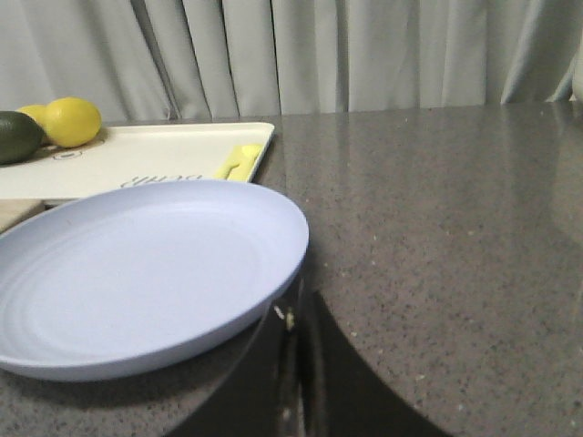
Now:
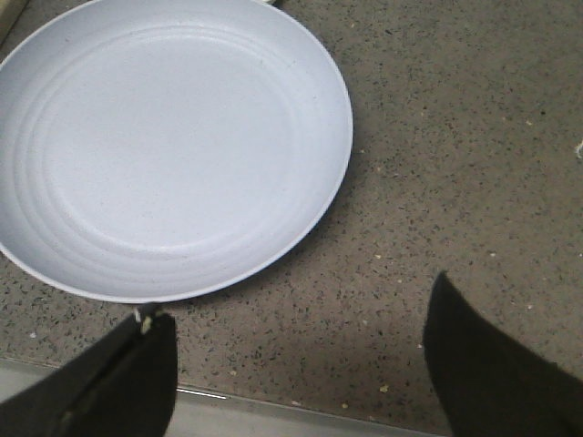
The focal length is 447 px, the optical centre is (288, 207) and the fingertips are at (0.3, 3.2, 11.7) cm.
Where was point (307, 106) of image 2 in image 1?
[272, 238]
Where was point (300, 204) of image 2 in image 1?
[268, 293]
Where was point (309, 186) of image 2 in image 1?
[276, 281]
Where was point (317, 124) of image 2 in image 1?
[281, 245]
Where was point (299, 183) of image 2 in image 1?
[267, 284]
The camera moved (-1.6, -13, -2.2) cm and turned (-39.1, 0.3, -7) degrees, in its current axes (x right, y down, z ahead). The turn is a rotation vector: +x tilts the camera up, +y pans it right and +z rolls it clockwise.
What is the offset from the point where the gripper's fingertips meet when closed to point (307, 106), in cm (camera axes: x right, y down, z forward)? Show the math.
In image 1: (272, 238)
Lens distortion: small
With the camera's turn undone = (272, 238) rotated by (39.1, -0.3, 7) degrees = (283, -110)
Disparity in y = -110 - 106 = -216 px
Pixels from centre = -110 - 207 = -317 px
Depth = (focal length * move down - pixels from centre * move ahead) / disparity = (447 * (-13) - (-317) * (-2.2)) / (-216) = (-5811 - 697.4) / (-216) = -6508.4 / (-216) = 30.1 cm
Right of the camera = (x - centre x) * depth / focal length = (307 - 288) * 30.1 / 447 = 1.3 cm
Down from the camera = (y - centre y) * depth / focal length = (106 - 207) * 30.1 / 447 = -6.8 cm
From the fingertips = (right, down, depth) - fingertips = (1.3, -6.8, 30.1) - (0.3, 3.2, 11.7) = (1.0, -10.0, 18.4) cm
Between the fingers? no
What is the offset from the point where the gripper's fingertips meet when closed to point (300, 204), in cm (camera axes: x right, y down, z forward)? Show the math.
In image 1: (268, 293)
Lens distortion: small
With the camera's turn undone = (268, 293) rotated by (39.1, -0.3, 7) degrees = (272, -36)
Disparity in y = -36 - 204 = -240 px
Pixels from centre = -36 - 207 = -243 px
Depth = (focal length * move down - pixels from centre * move ahead) / disparity = (447 * (-13) - (-243) * (-2.2)) / (-240) = (-5811 - 534.6) / (-240) = -6345.6 / (-240) = 26.4 cm
Right of the camera = (x - centre x) * depth / focal length = (300 - 288) * 26.4 / 447 = 0.7 cm
Down from the camera = (y - centre y) * depth / focal length = (204 - 207) * 26.4 / 447 = -0.2 cm
From the fingertips = (right, down, depth) - fingertips = (0.7, -0.2, 26.4) - (0.3, 3.2, 11.7) = (0.4, -3.4, 14.7) cm
Between the fingers? no
